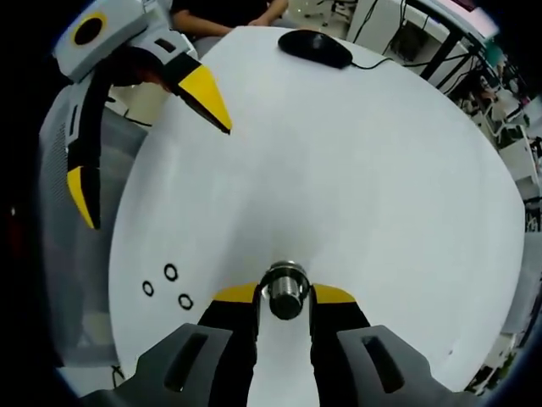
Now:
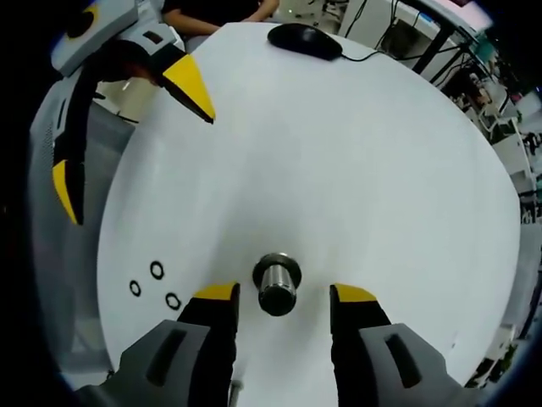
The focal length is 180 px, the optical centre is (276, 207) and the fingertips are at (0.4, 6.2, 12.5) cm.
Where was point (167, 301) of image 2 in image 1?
[180, 301]
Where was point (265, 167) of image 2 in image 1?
[276, 175]
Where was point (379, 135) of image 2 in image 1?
[387, 144]
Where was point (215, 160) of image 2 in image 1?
[229, 168]
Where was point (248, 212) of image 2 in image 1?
[258, 216]
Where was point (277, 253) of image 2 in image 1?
[286, 260]
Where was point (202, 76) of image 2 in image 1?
[218, 88]
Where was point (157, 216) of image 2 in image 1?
[170, 220]
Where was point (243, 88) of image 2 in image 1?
[255, 96]
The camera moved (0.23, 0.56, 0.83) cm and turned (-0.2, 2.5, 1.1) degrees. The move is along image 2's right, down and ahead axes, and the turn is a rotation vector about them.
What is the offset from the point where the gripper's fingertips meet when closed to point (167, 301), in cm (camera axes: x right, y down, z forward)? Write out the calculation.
Match in image 1: (180, 301)
Lens distortion: too large to triangulate
Depth ≈ 13.7 cm
Right of the camera ≈ -10.8 cm
Down from the camera ≈ 9.3 cm
Offset = (right, down, depth) − fingertips = (-10.8, 9.3, 13.7) − (0.4, 6.2, 12.5) = (-11.2, 3.1, 1.2) cm
Between the fingers? no
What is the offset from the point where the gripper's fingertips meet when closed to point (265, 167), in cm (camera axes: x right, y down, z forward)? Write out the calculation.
Match in image 1: (276, 175)
Lens distortion: small
Corrected for the turn = (276, 175) rotated by (0.2, -2.5, -1.1) degrees = (268, 174)
Shift in y = 174 − 167 = 7 px, too small to triangulate
Depth ≈ 15.7 cm
Right of the camera = (x − centre x) × depth ÷ focal length = (265 − 276) × 15.7 ÷ 180 = -1.0 cm
Down from the camera = (y − centre y) × depth ÷ focal length = (167 − 207) × 15.7 ÷ 180 = -3.5 cm
Offset = (right, down, depth) − fingertips = (-1.0, -3.5, 15.7) − (0.4, 6.2, 12.5) = (-1.4, -9.7, 3.2) cm
Between the fingers? no
